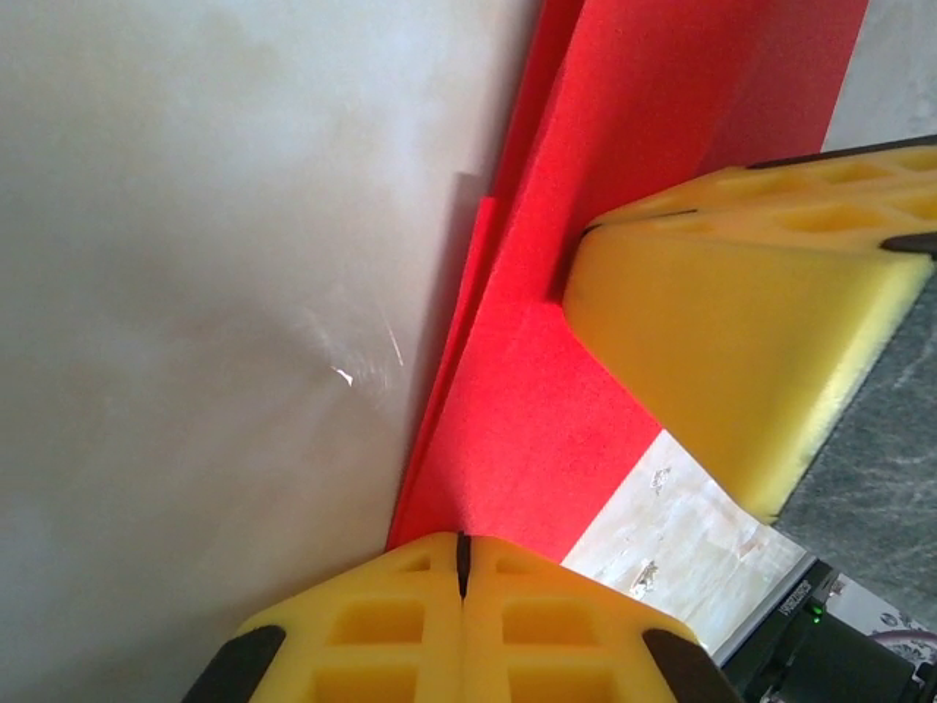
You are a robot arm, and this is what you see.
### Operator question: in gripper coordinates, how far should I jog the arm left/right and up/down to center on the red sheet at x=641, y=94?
right 25 mm and up 70 mm

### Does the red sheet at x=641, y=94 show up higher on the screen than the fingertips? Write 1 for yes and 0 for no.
1

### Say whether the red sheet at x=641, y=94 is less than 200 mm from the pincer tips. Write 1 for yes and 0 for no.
1

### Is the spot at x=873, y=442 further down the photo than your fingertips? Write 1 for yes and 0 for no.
0

